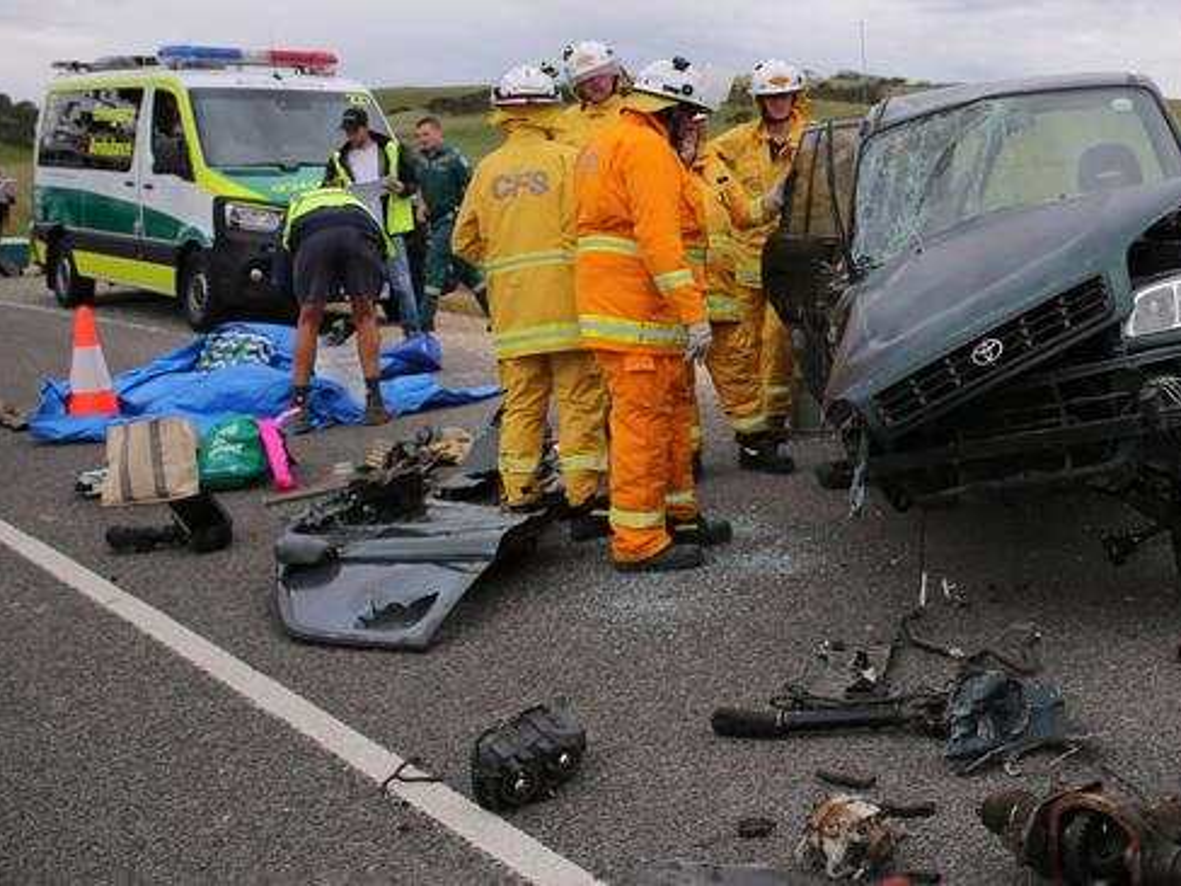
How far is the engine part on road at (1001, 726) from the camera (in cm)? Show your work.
Edge pixels: (945, 730), (1076, 730)
Actual size ≈ 36.4 cm
Size in pixels = 1076 − 945 = 131 px
Focal length ≈ 1460 px
Distance from the camera = focal length × actual size / size in pixels = 1460 × 36.4 / 131 = 405.7 cm
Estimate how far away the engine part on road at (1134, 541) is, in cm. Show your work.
Edge pixels: (1104, 551), (1164, 531)
Actual size ≈ 21.5 cm
Size in pixels = √((1164 − 1104)² + (551 − 531)²) = 63 px
Distance from the camera = focal length × actual size / size in pixels = 1460 × 21.5 / 63 = 498.3 cm
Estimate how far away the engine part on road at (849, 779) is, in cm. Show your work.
Edge pixels: (815, 775), (876, 785)
Actual size ≈ 16.4 cm
Size in pixels = √((876 − 815)² + (785 − 775)²) = 62 px
Distance from the camera = focal length × actual size / size in pixels = 1460 × 16.4 / 62 = 386.2 cm
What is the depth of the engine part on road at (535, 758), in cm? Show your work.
Edge pixels: (469, 756), (585, 756)
Actual size ≈ 30.6 cm
Size in pixels = 585 − 469 = 116 px
Distance from the camera = focal length × actual size / size in pixels = 1460 × 30.6 / 116 = 385.1 cm
